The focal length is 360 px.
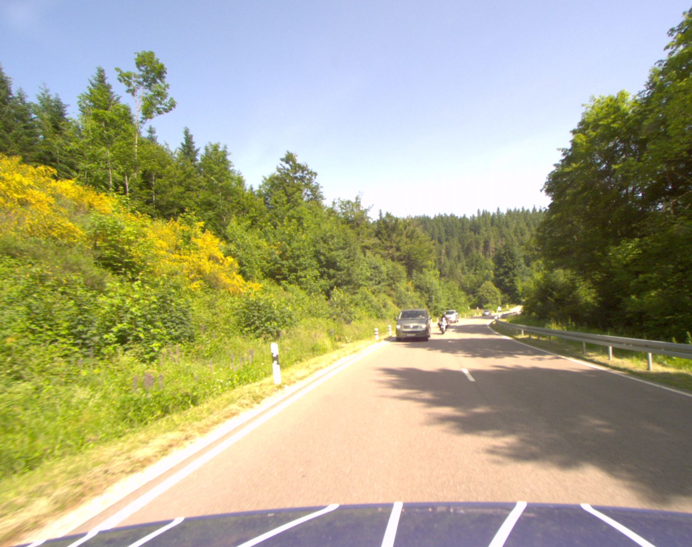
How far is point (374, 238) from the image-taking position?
7426cm

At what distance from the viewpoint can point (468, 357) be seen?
12951mm

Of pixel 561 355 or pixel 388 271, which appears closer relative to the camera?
pixel 561 355

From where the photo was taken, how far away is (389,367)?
451 inches

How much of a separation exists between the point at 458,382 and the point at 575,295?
36.0 metres

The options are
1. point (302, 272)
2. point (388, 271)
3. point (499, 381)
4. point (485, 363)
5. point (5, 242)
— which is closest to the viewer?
point (499, 381)

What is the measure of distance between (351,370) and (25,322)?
7.92 m

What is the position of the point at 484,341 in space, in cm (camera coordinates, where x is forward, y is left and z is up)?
(1969, -799, -387)

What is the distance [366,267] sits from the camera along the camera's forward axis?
50000 millimetres

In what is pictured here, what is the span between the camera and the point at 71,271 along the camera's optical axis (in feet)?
47.1

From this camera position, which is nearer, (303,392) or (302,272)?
(303,392)

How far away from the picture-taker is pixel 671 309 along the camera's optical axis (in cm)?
1394

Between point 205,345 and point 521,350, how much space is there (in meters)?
12.4

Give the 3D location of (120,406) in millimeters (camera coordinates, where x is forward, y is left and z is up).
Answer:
(6704, 3825, -2314)

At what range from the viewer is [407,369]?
10837mm

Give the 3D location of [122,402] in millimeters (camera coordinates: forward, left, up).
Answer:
(7513, 4243, -2518)

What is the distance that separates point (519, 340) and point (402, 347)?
724 cm

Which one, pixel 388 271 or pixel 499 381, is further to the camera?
pixel 388 271

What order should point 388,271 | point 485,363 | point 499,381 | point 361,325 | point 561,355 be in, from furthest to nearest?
point 388,271 → point 361,325 → point 561,355 → point 485,363 → point 499,381

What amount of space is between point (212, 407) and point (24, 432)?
10.9 ft

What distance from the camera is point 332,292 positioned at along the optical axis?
39.4m

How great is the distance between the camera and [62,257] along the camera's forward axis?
1437 cm

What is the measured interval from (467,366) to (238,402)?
267 inches
